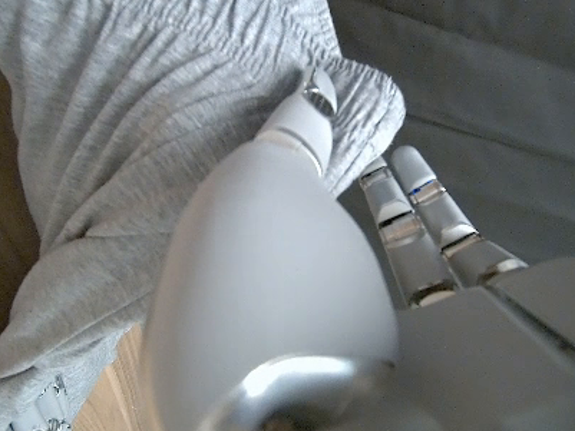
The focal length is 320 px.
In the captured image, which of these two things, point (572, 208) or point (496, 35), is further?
point (572, 208)

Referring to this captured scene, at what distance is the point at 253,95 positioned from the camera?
13.4cm

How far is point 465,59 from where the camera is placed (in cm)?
41.2

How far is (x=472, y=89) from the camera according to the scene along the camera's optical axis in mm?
426

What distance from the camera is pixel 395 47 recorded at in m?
0.43

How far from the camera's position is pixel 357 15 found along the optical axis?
421 millimetres

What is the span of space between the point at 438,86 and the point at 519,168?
163mm

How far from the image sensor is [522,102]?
1.376 feet

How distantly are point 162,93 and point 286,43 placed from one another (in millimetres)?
54

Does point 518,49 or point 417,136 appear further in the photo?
point 417,136

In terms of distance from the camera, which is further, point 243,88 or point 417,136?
point 417,136

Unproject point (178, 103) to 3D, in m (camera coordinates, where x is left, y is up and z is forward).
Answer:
(0.043, 0.040, 0.129)

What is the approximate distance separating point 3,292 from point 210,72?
0.24 meters

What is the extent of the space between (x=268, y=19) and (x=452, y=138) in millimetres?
404

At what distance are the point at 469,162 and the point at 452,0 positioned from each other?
194 millimetres

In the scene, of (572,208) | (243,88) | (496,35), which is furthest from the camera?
(572,208)

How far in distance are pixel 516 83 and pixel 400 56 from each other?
0.478ft

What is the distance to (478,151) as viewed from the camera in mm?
460

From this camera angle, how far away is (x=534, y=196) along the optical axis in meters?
0.47

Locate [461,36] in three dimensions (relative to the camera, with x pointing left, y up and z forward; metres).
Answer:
(-0.211, 0.199, 0.403)

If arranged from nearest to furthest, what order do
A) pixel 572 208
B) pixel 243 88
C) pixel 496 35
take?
pixel 243 88, pixel 496 35, pixel 572 208

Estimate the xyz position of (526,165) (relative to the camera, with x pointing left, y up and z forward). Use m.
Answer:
(-0.336, 0.063, 0.454)

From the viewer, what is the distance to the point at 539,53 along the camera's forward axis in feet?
1.29
